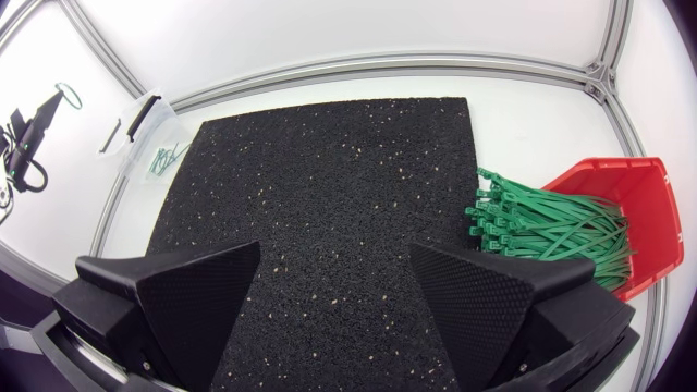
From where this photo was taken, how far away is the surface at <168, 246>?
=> About 39.0 centimetres
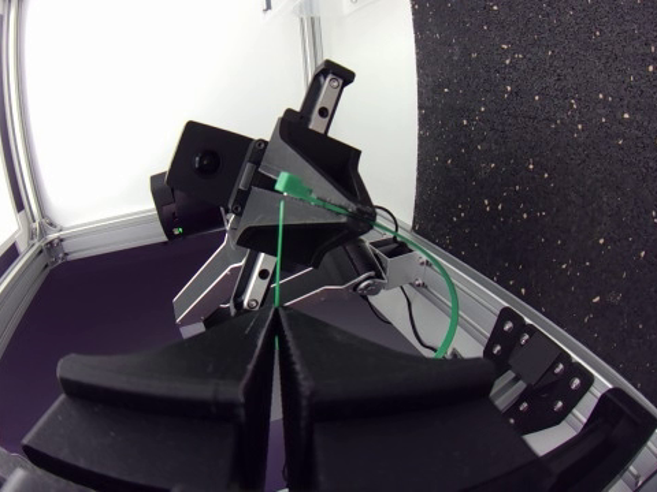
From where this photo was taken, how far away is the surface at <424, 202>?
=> About 47.6 centimetres
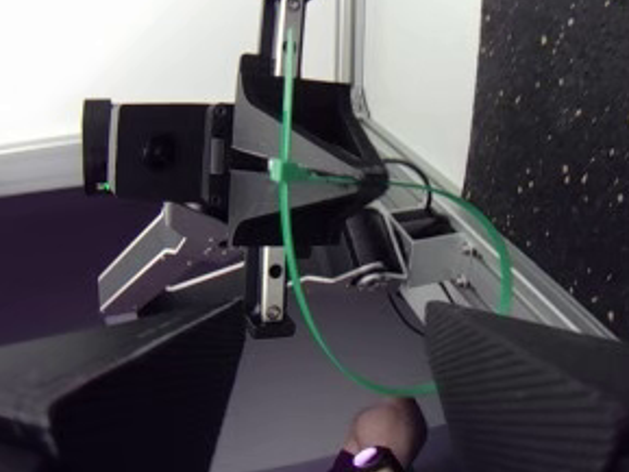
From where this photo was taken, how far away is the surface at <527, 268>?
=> About 41.1 centimetres
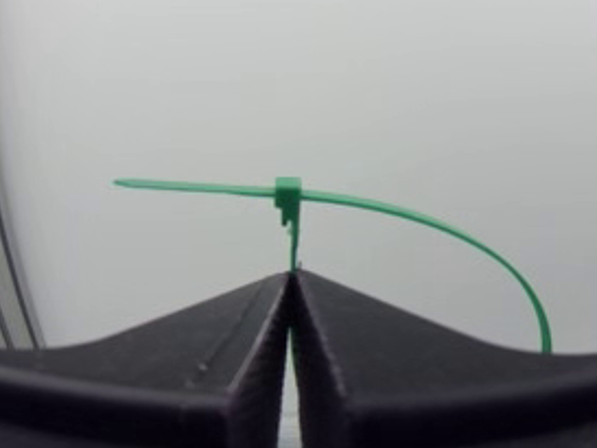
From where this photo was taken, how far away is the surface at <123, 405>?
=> About 4.0 centimetres
